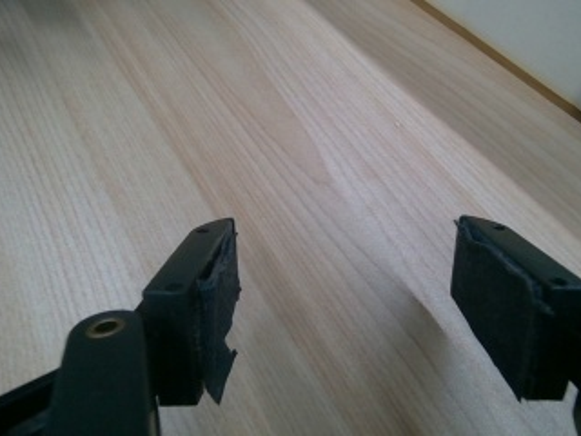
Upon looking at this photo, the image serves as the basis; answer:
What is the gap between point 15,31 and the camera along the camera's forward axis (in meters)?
0.19

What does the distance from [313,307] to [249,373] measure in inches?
0.98

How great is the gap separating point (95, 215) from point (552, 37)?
0.17m

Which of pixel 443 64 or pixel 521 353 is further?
pixel 443 64

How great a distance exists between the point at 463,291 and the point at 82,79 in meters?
0.17

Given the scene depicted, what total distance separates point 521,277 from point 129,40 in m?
0.18

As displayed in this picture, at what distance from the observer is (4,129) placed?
0.16 m

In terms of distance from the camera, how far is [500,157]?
5.47 inches

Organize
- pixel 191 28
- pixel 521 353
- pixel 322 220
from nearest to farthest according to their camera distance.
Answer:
1. pixel 521 353
2. pixel 322 220
3. pixel 191 28

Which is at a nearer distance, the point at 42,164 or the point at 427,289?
the point at 427,289

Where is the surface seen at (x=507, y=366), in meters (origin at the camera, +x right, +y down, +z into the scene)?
(0.040, 0.028, 0.071)

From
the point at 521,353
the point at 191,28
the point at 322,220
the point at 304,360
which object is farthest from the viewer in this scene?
the point at 191,28

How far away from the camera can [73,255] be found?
0.422ft

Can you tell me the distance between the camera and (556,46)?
13.7 cm

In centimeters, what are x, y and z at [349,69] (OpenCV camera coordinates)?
(2.5, -6.3, 16.5)

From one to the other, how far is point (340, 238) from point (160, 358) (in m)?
0.07

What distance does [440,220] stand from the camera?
0.13m

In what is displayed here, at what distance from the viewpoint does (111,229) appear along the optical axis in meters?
0.13

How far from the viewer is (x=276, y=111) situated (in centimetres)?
15.5

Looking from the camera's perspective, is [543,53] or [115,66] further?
[115,66]

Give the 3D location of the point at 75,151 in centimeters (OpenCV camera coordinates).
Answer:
(-7.9, -2.4, 15.0)

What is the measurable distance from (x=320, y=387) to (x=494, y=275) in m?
0.06

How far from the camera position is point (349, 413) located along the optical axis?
0.10m
